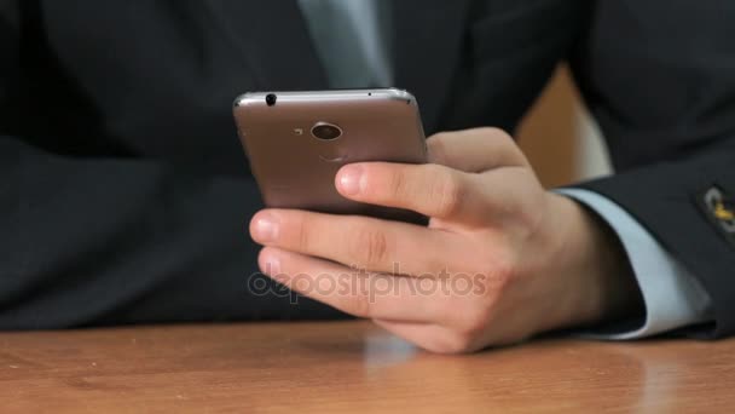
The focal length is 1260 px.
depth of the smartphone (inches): 19.6
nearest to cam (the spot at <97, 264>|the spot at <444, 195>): spot at <444, 195>
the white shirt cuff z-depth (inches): 22.7
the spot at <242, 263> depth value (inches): 24.2
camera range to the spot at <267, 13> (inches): 25.8
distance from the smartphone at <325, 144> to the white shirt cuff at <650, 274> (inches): 6.9
